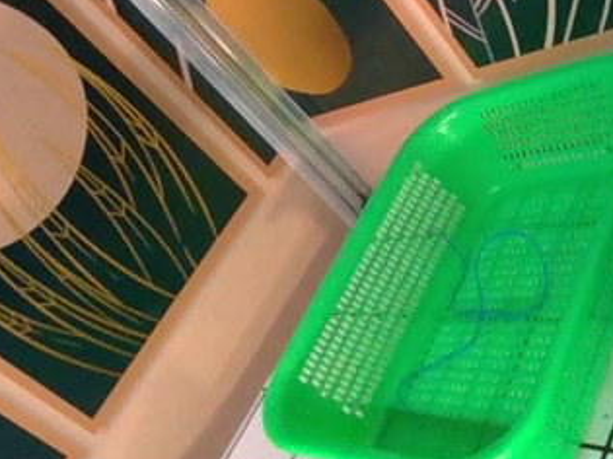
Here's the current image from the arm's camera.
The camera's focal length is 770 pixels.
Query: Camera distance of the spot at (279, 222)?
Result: 0.930 m
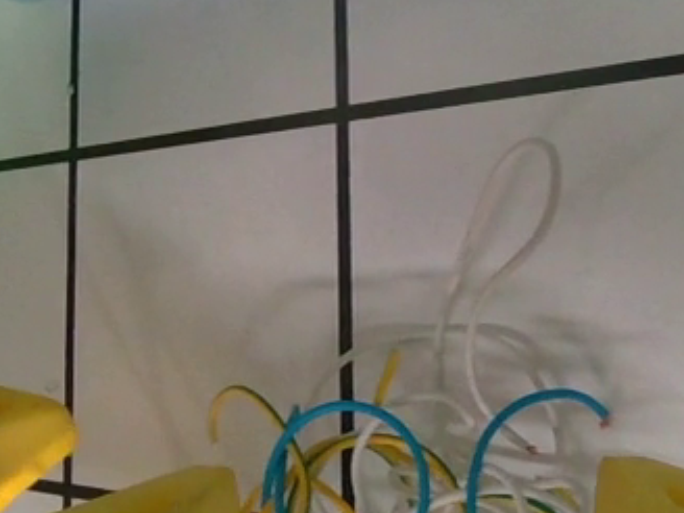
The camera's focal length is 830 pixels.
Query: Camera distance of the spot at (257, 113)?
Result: 0.216 m
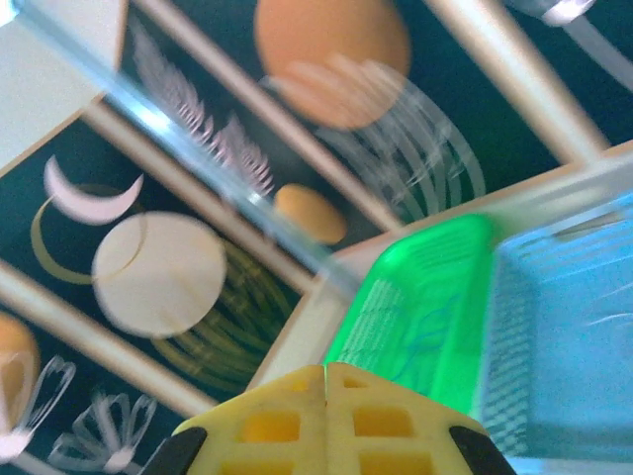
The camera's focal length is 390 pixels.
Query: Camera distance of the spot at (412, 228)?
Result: 0.736 m
